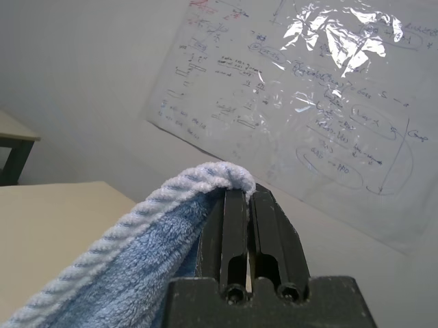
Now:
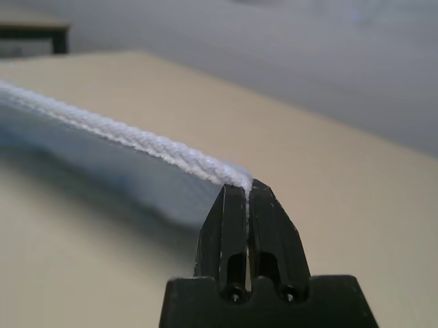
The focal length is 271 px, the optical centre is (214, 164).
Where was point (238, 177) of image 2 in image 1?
moved
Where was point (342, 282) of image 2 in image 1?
on the gripper
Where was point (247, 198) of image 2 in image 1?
on the gripper
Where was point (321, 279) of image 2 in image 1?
on the gripper
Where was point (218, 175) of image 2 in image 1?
moved
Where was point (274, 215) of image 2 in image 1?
on the gripper
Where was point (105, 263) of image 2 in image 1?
out of view
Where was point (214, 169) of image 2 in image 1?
moved
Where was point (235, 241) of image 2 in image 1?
on the gripper
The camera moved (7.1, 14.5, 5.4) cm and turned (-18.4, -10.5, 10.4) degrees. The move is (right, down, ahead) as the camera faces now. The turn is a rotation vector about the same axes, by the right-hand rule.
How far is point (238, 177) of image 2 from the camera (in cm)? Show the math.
Same point in image 1: it moved, so can't triangulate
Depth by eye: about 12.3 cm
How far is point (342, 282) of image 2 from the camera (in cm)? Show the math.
Same point in image 1: it moves with the camera, so can't triangulate
Depth by eye: about 6.2 cm
